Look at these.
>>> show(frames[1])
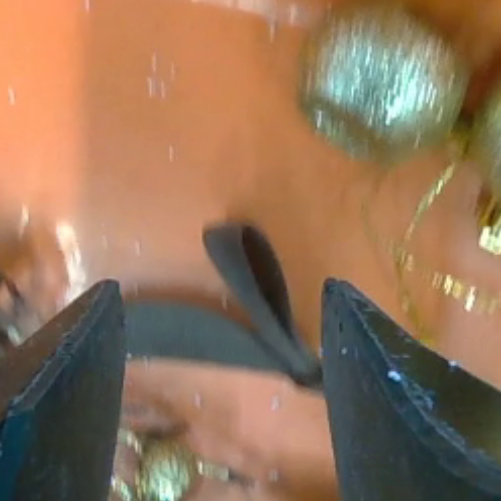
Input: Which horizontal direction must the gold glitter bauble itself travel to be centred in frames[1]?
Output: left
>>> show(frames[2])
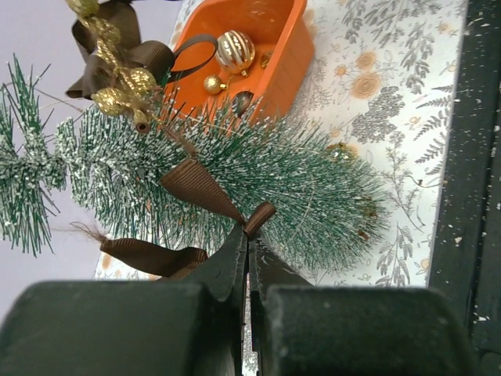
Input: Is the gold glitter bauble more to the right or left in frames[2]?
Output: left
